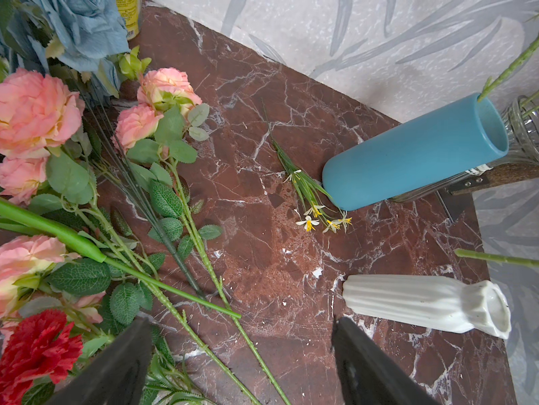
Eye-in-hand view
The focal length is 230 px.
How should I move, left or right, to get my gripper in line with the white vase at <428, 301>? right
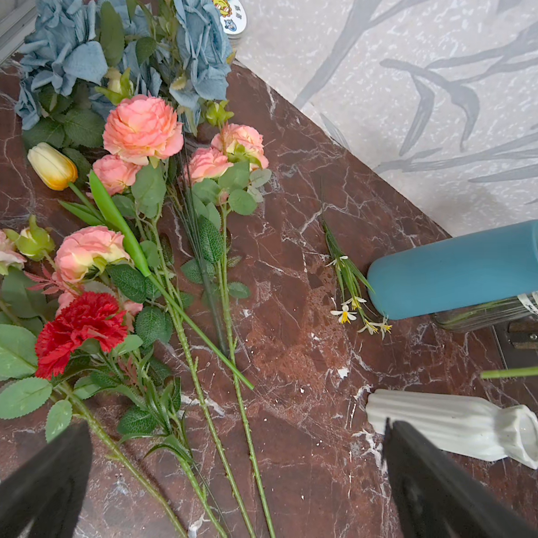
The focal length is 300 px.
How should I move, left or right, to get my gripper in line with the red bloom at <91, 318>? left
